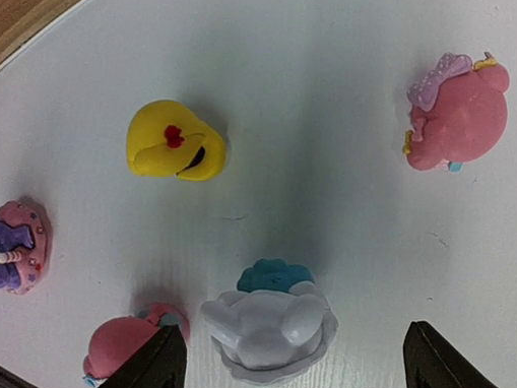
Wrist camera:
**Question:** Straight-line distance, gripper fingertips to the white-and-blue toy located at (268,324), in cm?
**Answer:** 2 centimeters.

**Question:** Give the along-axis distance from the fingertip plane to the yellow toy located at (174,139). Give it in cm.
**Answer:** 7 centimeters.

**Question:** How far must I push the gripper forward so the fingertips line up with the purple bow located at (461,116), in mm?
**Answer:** 57 millimeters.

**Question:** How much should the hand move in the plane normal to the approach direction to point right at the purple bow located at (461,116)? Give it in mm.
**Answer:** Right 64 millimeters / up 51 millimeters.

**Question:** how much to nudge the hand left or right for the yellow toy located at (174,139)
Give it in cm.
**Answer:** Left 5 centimeters.

